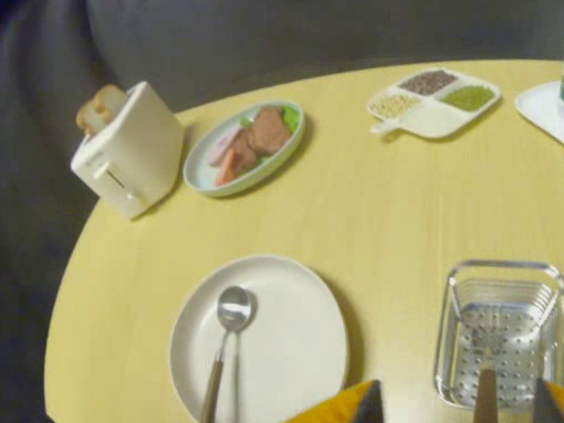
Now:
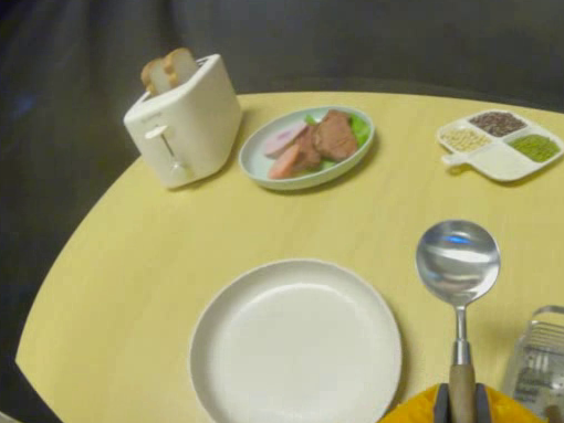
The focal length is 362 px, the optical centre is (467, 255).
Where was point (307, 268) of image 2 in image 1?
[255, 264]
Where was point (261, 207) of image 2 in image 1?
[211, 215]
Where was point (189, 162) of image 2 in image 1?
[140, 190]
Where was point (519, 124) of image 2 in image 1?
[450, 78]
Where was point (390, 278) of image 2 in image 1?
[336, 258]
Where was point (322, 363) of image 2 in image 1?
[284, 354]
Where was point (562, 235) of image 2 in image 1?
[505, 183]
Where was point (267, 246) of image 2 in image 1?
[221, 251]
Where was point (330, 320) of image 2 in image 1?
[283, 310]
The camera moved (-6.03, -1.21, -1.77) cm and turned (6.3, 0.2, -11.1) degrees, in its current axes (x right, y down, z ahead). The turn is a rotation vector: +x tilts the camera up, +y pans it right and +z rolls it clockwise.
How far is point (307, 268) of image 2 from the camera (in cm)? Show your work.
In image 1: (255, 264)
Lens distortion: too large to triangulate
Depth ≈ 35.1 cm
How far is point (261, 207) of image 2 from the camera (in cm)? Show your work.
In image 1: (211, 215)
Lens distortion: too large to triangulate
Depth ≈ 43.6 cm
